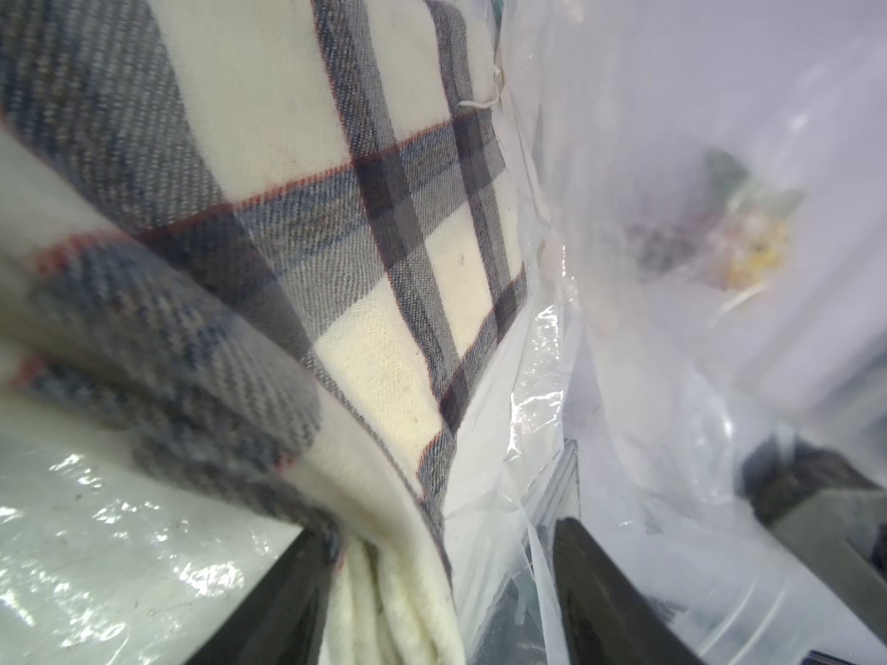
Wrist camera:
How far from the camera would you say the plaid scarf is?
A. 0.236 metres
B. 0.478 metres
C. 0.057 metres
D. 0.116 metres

D

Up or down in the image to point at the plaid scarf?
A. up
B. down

A

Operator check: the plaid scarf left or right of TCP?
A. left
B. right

A

